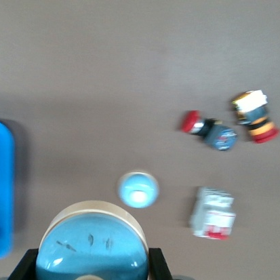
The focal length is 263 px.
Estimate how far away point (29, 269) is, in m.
0.135
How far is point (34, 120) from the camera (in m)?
0.444
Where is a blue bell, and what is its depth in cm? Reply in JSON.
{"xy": [92, 271], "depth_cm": 11.8}
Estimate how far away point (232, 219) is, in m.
0.467
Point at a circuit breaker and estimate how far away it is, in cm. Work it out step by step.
Pixel: (213, 213)
Opposite edges: (207, 238), (220, 190)
Size in the image = √((220 − 207)² + (238 − 190)²) = 50 px
True size ≈ 7.9 cm
Distance = focal length × true size / size in the image = 263 × 7.9 / 50 = 41.6 cm
